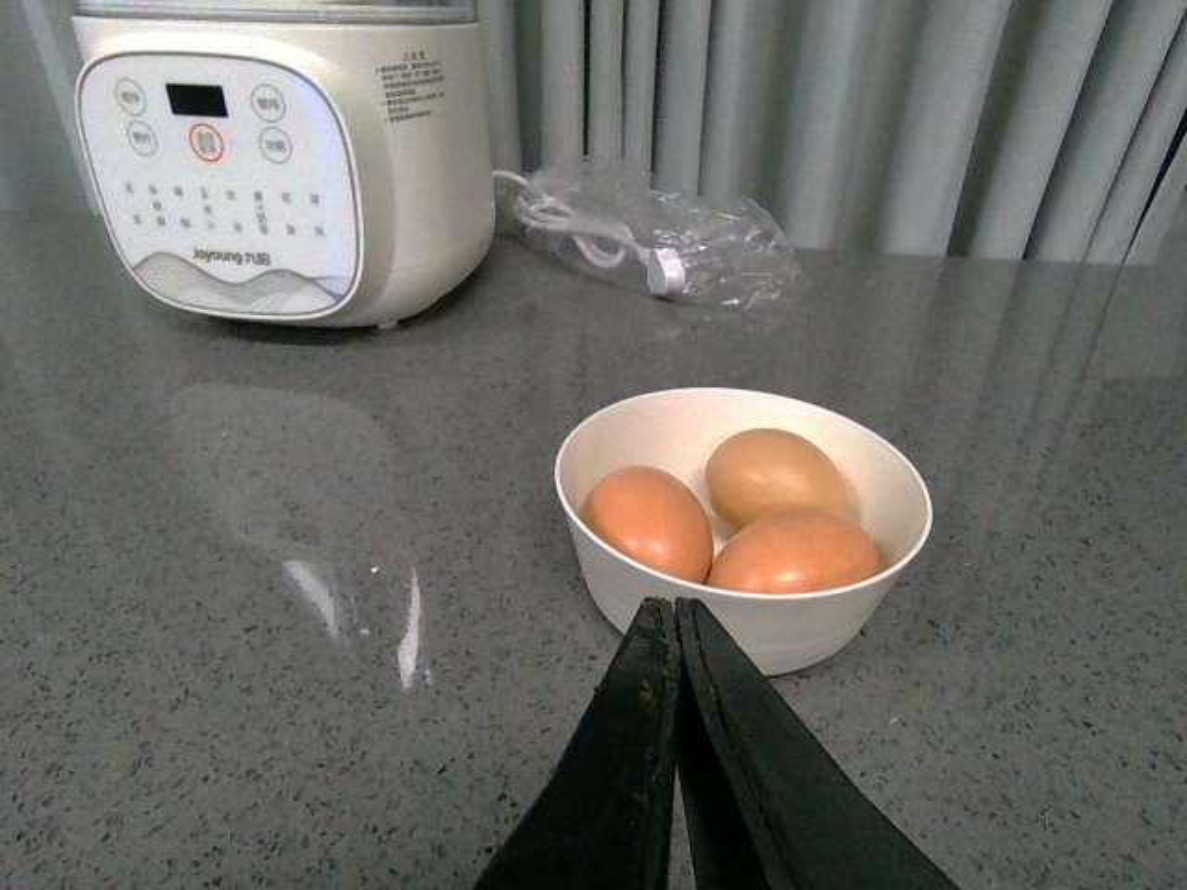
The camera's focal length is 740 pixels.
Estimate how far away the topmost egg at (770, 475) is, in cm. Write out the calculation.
Real size ≈ 4.4 cm
Endpoints: (707, 483), (834, 468)
Size in the image = sqrt((834 - 707)^2 + (483 - 468)^2) = 128 px
Distance from the camera = focal length * real size / size in the image = 740 * 4.4 / 128 = 25.4 cm
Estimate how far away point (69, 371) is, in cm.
40.2
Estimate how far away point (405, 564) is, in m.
0.27
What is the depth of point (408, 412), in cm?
36.8
